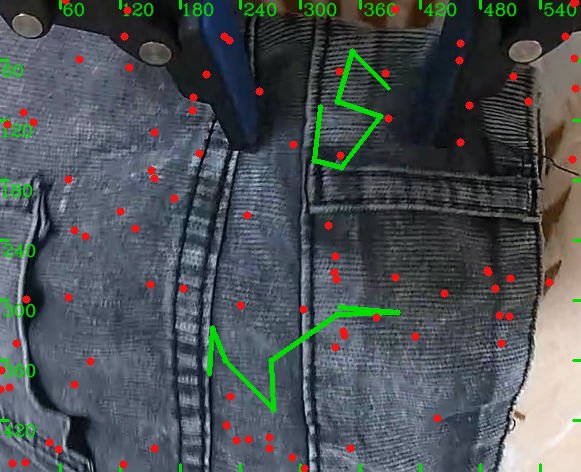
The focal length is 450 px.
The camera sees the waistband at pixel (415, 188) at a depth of 105 mm.
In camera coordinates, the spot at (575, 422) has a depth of 158 mm.
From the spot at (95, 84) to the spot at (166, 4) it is 46 mm.
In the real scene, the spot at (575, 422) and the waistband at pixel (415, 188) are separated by 145 mm, point to point.
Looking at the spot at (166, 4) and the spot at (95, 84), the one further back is the spot at (95, 84).
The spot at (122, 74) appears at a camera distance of 103 mm.
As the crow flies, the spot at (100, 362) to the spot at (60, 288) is 24 mm.
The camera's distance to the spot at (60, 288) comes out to 115 mm.
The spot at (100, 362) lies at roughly 119 mm from the camera.
